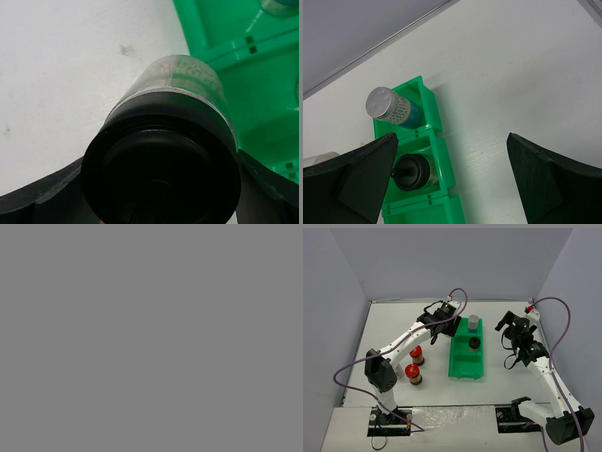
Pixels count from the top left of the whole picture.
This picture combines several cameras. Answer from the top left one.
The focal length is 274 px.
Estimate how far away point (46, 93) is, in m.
0.348
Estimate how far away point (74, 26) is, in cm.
33.4
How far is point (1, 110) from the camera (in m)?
0.357
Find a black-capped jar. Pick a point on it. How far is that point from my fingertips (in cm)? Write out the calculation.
Where the fingertips would meet: pixel (170, 153), depth ≈ 14.9 cm
Black-capped jar: pixel (169, 125), depth ≈ 9.5 cm
Ahead = object depth - fingertip depth = 9.5 - 14.9 = -5.4 cm
Right of the fingertips ≈ 0.2 cm
Down from the fingertips ≈ -1.6 cm
Total distance = sqrt(ahead^2 + right^2 + down^2) = sqrt((-5.4)^2 + 0.2^2 + (-1.6)^2) = 5.6 cm
